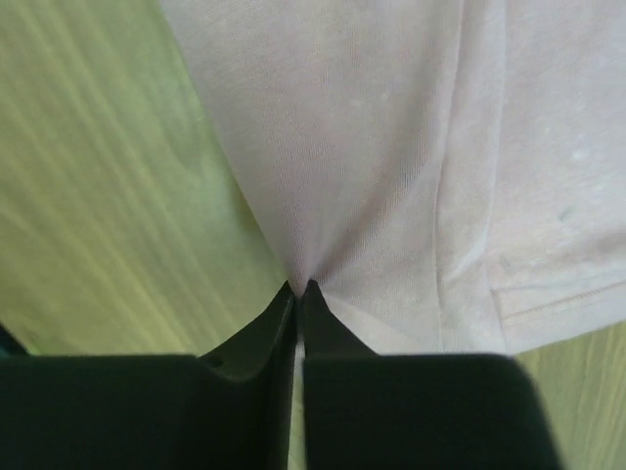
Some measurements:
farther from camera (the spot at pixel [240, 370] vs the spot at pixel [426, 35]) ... The spot at pixel [426, 35].
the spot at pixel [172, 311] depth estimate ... 17.5 cm.
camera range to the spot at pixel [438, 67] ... 12.6 cm.
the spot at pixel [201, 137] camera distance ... 13.4 cm.
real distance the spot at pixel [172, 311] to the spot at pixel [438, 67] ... 14.8 cm.
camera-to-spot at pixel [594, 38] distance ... 12.5 cm.
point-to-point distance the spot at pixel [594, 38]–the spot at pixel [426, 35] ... 5.7 cm.
